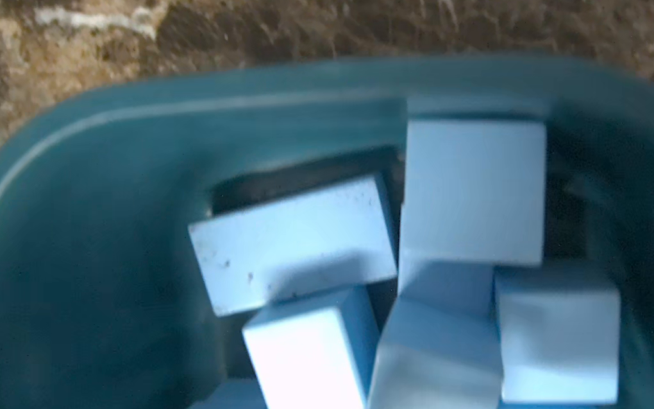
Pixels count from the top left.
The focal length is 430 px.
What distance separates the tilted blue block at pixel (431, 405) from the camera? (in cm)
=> About 10.0 cm.
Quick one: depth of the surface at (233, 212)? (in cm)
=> About 13.8 cm.
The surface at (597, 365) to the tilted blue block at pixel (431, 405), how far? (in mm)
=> About 45 mm.
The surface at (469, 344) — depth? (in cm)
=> About 10.4 cm.
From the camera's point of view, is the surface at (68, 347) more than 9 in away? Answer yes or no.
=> No.
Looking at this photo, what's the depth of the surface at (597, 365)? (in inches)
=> About 3.9 in.
